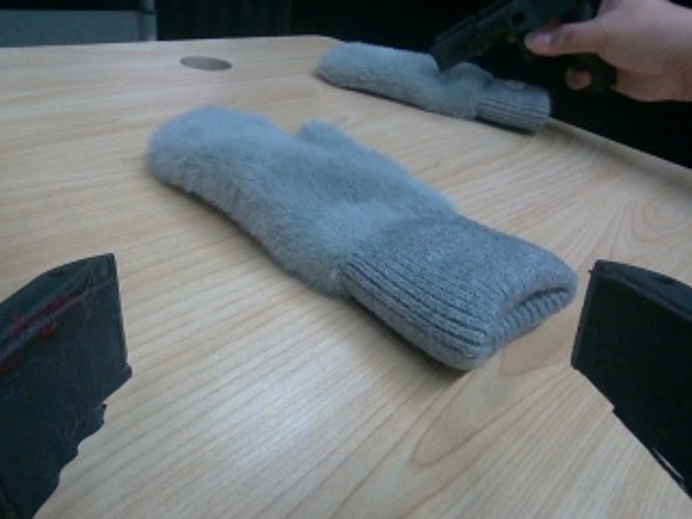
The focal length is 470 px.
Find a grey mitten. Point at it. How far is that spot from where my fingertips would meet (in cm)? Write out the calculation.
Where the fingertips would meet: pixel (345, 291), depth ≈ 11.4 cm
Grey mitten: pixel (353, 225), depth ≈ 20.6 cm
Ahead = object depth − fingertip depth = 20.6 − 11.4 = 9.2 cm
Right of the fingertips ≈ 1.2 cm
Down from the fingertips ≈ -2.2 cm
Distance = √(ahead² + right² + down²) = √(9.2² + 1.2² + (-2.2)²) = 9.5 cm
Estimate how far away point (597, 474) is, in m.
0.148
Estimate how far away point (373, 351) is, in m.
0.178
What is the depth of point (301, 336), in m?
0.179
